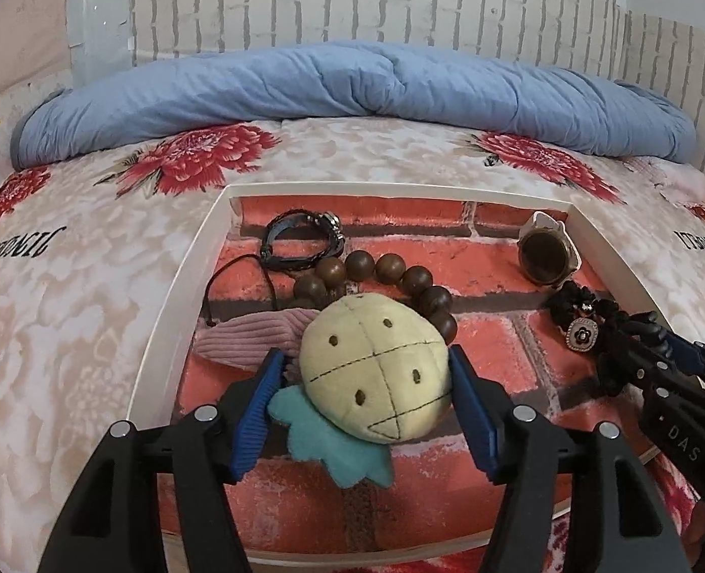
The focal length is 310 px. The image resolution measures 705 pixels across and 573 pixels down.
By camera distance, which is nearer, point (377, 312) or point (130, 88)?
point (377, 312)

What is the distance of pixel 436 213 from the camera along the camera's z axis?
0.257m

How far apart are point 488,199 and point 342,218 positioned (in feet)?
0.429

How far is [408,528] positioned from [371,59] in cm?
64.1

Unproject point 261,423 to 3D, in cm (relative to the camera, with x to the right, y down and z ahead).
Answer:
(-2.8, 4.2, 8.7)

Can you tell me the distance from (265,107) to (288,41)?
0.474 meters

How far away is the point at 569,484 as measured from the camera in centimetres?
10.1

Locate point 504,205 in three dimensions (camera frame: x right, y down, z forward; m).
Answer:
(0.139, -0.073, 0.255)

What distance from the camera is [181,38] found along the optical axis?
0.623 metres

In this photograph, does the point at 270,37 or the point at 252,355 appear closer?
the point at 252,355

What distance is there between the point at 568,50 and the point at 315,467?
135.7 centimetres

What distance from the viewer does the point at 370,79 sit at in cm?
45.9

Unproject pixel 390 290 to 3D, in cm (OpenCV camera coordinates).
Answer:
(2.4, 0.2, 19.8)

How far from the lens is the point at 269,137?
433 millimetres

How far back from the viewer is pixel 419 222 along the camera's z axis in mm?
257

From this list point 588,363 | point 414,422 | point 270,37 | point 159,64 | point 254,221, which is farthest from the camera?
point 270,37

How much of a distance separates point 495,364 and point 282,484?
128mm

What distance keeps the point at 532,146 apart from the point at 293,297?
22.20 inches

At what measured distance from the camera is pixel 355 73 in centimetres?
45.2

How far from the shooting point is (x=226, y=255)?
0.707ft

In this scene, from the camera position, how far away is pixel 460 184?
0.316m

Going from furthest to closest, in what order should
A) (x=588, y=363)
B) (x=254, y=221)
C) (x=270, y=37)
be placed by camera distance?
(x=270, y=37)
(x=254, y=221)
(x=588, y=363)

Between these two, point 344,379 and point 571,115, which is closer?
point 344,379
